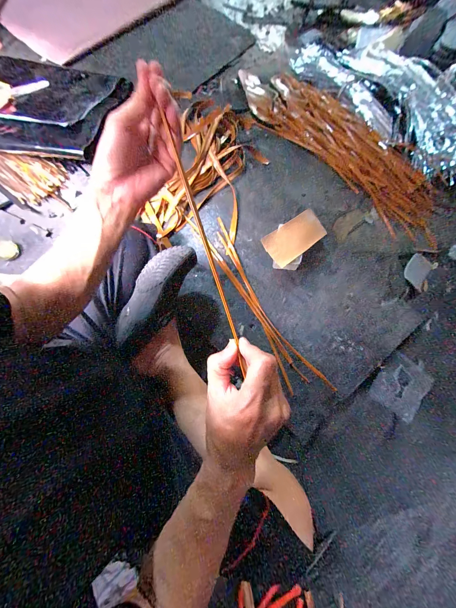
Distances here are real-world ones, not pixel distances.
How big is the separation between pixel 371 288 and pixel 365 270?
53 millimetres

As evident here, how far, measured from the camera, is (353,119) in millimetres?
772

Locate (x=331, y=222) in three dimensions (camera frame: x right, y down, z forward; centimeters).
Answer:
(28.6, -22.4, 67.5)

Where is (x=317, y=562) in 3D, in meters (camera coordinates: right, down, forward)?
(0.169, 0.488, 0.462)

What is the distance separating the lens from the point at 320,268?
625 mm

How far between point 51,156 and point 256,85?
0.68 m

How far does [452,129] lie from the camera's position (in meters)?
0.68

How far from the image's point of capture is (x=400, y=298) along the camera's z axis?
618 millimetres

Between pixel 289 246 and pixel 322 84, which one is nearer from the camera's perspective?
pixel 289 246

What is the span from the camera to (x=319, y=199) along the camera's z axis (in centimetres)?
68.5

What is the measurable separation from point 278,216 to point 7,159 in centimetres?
81.4

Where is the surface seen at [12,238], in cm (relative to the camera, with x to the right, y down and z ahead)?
(-56.7, -17.3, 64.6)

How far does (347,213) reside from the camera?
0.69 meters

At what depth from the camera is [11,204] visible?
27.61 inches

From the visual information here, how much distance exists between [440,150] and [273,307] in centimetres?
65.7

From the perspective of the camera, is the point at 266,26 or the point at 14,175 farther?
the point at 266,26

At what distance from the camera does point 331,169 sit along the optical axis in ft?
2.38

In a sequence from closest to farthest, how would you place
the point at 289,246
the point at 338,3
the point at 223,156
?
the point at 289,246, the point at 223,156, the point at 338,3

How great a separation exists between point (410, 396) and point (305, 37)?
1.27 m

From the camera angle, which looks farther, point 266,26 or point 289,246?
point 266,26

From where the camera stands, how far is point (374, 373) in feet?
1.83

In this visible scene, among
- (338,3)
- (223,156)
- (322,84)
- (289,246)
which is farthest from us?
(338,3)

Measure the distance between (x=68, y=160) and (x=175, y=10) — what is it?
83.6 cm
